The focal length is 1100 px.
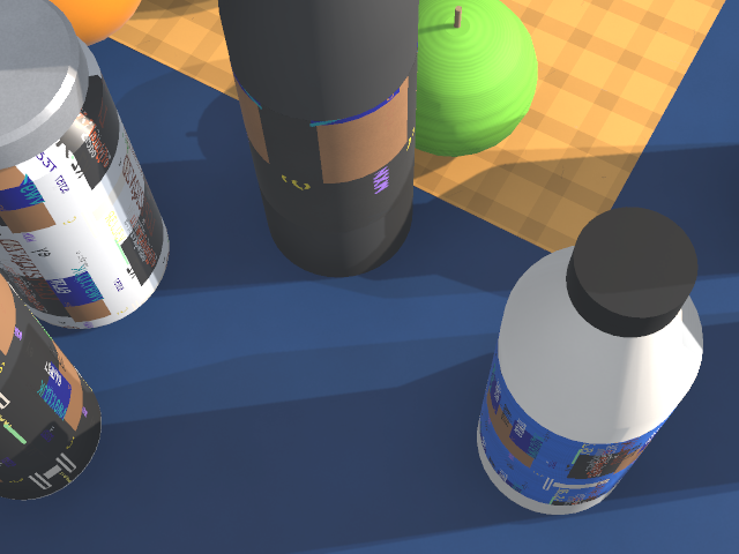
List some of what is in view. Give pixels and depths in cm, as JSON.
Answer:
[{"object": "jar", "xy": [27, 154], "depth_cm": 31.9}, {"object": "bottle", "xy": [590, 361], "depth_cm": 28.6}]

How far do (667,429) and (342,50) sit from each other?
19.8 centimetres

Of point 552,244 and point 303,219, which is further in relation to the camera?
point 552,244

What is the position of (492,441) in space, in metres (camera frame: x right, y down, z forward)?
(0.042, 0.056, 0.371)

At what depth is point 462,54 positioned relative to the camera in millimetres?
409

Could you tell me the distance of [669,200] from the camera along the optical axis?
1.477ft

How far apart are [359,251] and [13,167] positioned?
0.465 feet

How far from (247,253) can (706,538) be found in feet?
0.67

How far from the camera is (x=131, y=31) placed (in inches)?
19.34

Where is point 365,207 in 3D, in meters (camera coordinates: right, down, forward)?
(-0.001, -0.025, 0.389)

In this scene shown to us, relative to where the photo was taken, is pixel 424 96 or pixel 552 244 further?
pixel 552 244

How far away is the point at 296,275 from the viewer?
1.442 ft

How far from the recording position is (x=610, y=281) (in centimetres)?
26.6

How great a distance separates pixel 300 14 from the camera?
0.30 meters

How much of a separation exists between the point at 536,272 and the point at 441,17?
5.69 inches

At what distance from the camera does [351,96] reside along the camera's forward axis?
0.33 m

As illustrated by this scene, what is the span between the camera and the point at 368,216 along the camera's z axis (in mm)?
397
